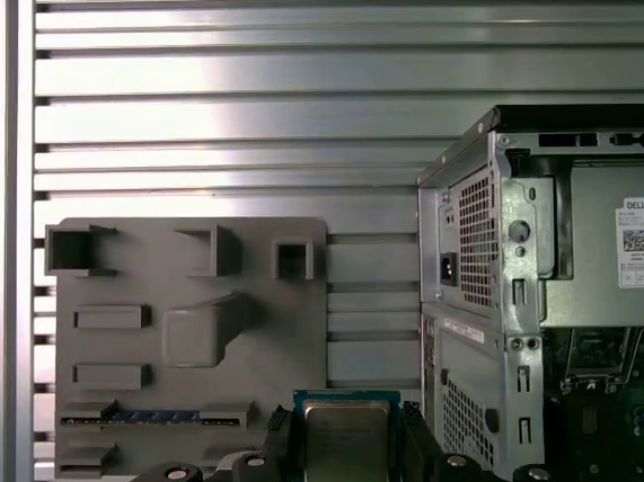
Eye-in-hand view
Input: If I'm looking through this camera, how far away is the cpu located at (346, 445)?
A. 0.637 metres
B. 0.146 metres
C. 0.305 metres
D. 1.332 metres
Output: B. 0.146 metres
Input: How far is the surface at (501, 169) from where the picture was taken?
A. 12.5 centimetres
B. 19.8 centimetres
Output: B. 19.8 centimetres
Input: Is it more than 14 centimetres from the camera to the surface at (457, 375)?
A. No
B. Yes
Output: B. Yes
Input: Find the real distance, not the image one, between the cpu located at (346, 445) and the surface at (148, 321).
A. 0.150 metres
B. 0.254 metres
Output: B. 0.254 metres
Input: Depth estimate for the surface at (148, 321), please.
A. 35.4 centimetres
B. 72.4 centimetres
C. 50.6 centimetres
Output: A. 35.4 centimetres
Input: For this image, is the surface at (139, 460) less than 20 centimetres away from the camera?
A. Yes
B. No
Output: B. No
